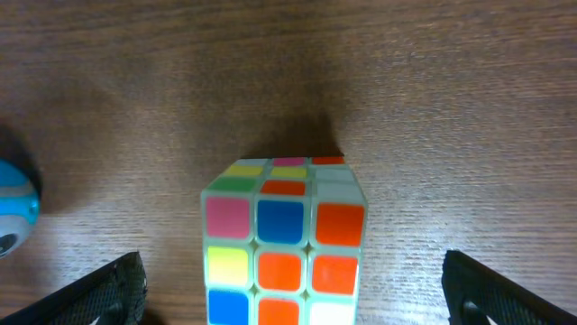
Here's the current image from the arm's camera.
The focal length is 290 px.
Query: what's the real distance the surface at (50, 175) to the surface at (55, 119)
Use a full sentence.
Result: The direct distance between the surface at (50, 175) and the surface at (55, 119) works out to 1.3 in.
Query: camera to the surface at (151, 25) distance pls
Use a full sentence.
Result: Seen from the camera, the surface at (151, 25) lies at a depth of 5.6 in.
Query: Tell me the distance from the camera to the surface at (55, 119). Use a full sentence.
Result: From the lens, the surface at (55, 119) is about 6.3 in away.
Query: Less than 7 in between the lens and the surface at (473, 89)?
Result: yes
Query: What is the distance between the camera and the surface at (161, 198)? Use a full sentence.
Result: Relative to the camera, the surface at (161, 198) sits at a depth of 6.4 in.
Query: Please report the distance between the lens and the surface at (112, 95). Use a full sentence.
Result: Seen from the camera, the surface at (112, 95) lies at a depth of 6.0 in.
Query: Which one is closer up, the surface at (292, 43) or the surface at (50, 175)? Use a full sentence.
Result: The nearer to the camera, of the surface at (292, 43) and the surface at (50, 175), is the surface at (292, 43).
